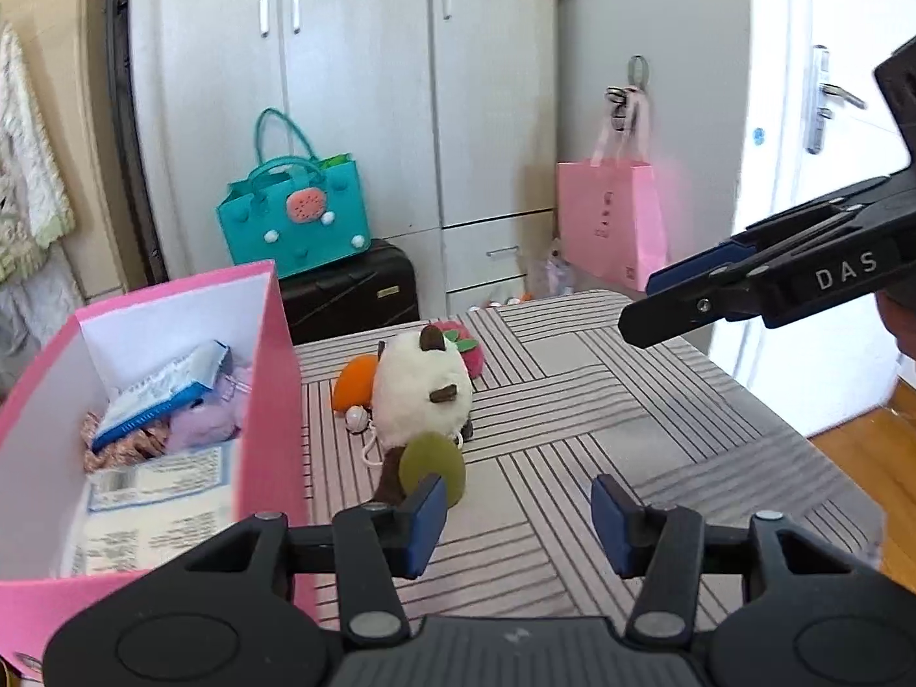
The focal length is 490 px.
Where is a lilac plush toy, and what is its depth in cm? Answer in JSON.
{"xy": [210, 421], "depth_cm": 30.2}
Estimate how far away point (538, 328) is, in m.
0.483
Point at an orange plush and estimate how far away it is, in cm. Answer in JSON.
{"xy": [354, 383], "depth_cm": 34.8}
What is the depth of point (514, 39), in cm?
102.8
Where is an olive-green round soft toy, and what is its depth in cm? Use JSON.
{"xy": [430, 453], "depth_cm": 27.2}
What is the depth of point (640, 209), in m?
0.903
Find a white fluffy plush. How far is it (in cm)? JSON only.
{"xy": [408, 374], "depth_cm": 30.6}
